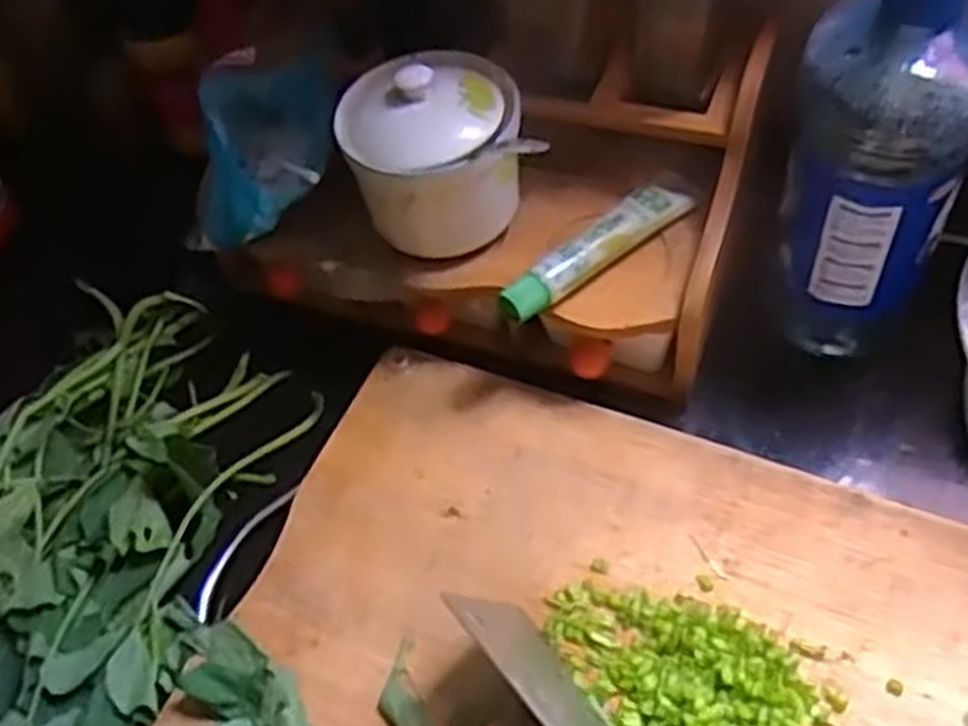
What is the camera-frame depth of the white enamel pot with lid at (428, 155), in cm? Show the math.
Opposite edges: (398, 57), (484, 248)
Actual span parallel to the image plane ~ 11.8 cm
Span in pixels = sqrt((484 - 398)**2 + (248 - 57)**2) = 209 px
Focal length ~ 960 px
Distance from the camera = focal length * actual span / span in pixels = 960 * 11.8 / 209 = 54.2 cm
